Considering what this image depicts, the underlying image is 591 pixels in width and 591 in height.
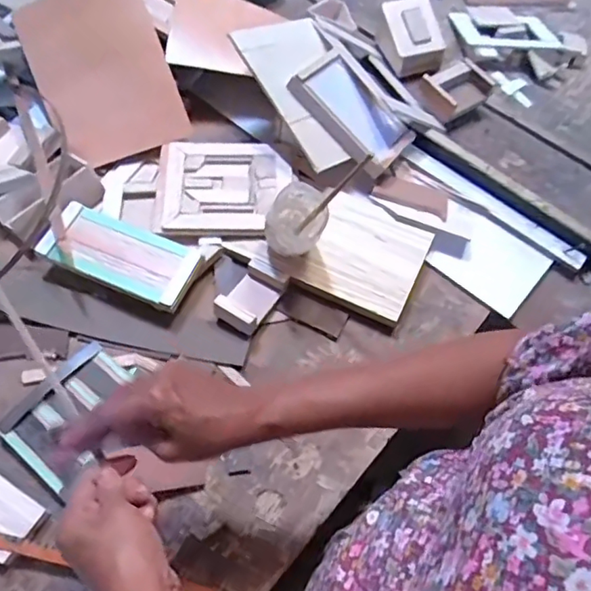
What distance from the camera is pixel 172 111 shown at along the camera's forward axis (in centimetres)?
70.0

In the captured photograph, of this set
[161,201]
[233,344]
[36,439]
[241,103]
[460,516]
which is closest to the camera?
[460,516]

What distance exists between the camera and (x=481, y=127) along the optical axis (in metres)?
0.77

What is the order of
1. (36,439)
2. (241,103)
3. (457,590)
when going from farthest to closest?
(241,103) > (36,439) > (457,590)

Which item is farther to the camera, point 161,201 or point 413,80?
point 413,80

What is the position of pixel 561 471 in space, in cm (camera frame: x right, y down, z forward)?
(11.5, 7.6, 23.0)

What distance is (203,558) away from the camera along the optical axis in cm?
49.5

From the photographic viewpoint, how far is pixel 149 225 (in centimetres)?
63.3

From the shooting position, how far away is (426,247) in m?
0.66

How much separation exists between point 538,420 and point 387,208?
1.469ft

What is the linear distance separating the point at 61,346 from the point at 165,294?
0.410ft

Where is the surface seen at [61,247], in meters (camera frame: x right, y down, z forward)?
(-0.260, -0.054, 0.598)

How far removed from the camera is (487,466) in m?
0.26

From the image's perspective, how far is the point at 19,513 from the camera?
1.606ft

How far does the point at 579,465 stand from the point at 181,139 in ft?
2.03

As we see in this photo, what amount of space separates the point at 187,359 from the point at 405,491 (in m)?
0.30

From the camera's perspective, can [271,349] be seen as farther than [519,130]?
No

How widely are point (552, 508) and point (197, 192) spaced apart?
0.54 meters

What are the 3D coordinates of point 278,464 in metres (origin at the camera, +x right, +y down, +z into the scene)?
(-0.017, 0.171, 0.543)

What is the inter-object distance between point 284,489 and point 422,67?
2.071 feet

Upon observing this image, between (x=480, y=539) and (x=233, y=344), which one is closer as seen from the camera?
(x=480, y=539)

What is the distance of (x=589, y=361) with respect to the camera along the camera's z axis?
0.956 ft

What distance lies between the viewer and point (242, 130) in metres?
0.76
